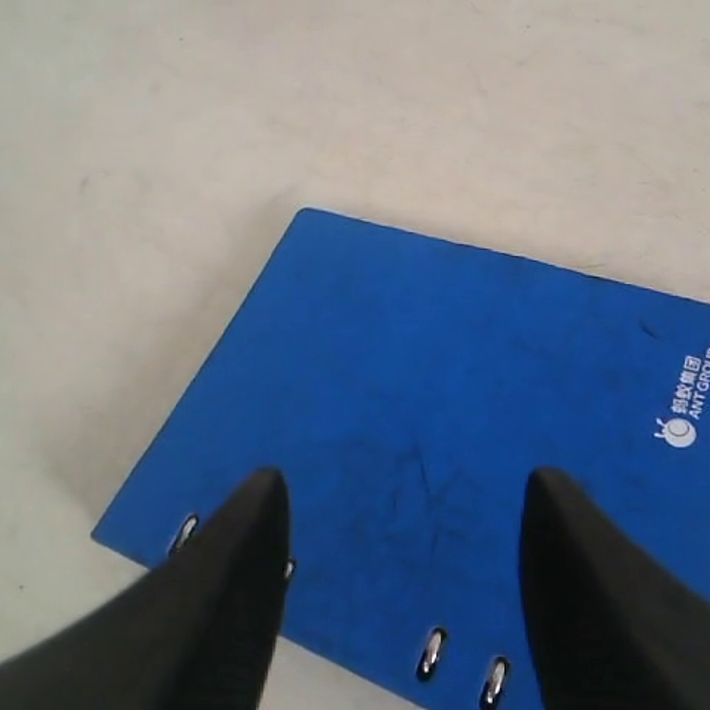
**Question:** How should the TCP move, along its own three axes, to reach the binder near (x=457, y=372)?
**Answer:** It's 1.9 centimeters to the right, 3.4 centimeters down and 13.3 centimeters forward in the gripper's frame.

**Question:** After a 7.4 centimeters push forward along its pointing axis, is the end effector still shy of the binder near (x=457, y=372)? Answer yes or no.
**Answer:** Yes

